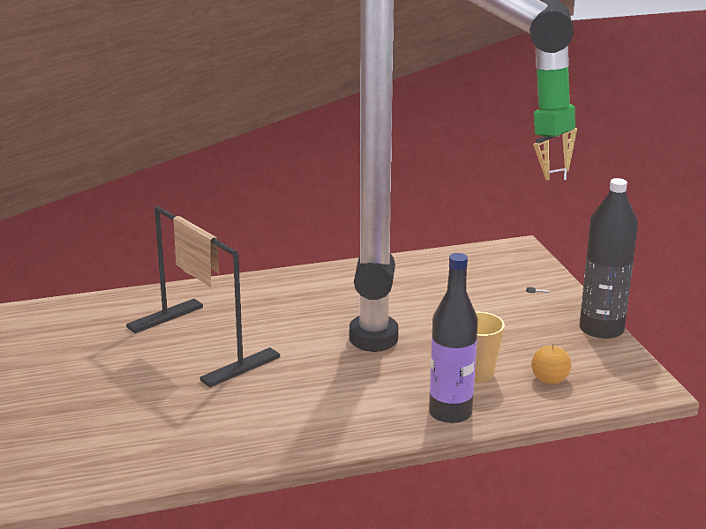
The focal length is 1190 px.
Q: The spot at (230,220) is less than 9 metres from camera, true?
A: Yes
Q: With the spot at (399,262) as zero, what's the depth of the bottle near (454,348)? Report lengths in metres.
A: -0.61 metres
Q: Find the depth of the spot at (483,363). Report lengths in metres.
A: 2.13 metres
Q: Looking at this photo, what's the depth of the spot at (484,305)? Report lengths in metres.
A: 2.41 metres
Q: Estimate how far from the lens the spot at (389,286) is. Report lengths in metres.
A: 2.19 metres
